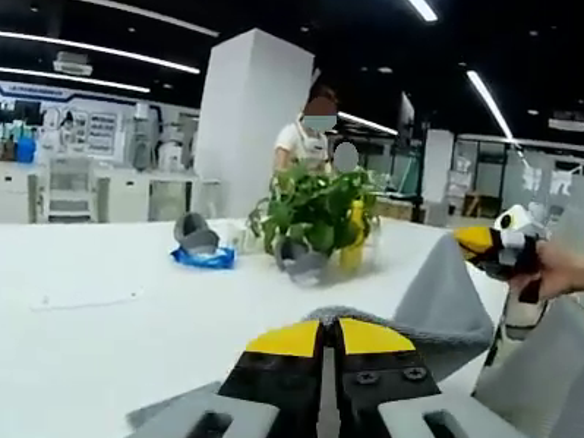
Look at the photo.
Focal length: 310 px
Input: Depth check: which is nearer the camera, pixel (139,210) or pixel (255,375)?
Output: Pixel (255,375) is nearer the lens.
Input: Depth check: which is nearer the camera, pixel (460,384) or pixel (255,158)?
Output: Pixel (460,384) is nearer the lens.
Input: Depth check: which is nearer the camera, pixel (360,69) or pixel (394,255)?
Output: Pixel (394,255) is nearer the lens.
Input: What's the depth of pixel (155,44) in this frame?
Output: I'd say 4.0m.
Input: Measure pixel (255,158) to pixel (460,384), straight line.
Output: Roughly 3.4m.
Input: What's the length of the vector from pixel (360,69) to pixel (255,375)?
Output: About 4.8m.
